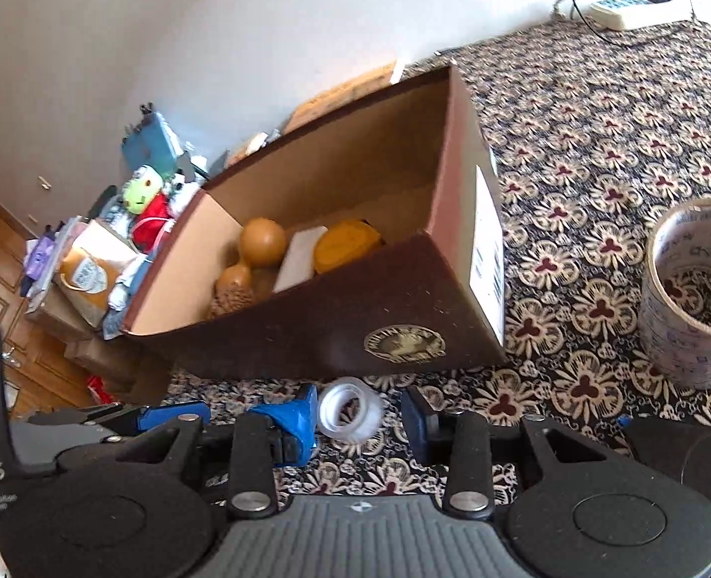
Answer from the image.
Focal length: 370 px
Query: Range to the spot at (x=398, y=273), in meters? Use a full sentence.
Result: From where the picture was taken, the spot at (x=398, y=273) is about 0.150 m away.
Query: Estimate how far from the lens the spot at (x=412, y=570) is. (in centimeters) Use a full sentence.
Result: The distance between the lens and the spot at (x=412, y=570) is 4.0 cm.
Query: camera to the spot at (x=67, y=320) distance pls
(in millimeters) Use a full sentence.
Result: The spot at (x=67, y=320) lies at roughly 906 mm from the camera.
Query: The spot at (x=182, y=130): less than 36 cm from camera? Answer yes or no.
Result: No.
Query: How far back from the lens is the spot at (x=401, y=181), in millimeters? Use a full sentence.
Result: From where the picture was taken, the spot at (x=401, y=181) is about 348 mm away.
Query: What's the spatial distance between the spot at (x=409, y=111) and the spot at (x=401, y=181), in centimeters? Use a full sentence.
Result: As the crow flies, the spot at (x=409, y=111) to the spot at (x=401, y=181) is 7.7 cm.
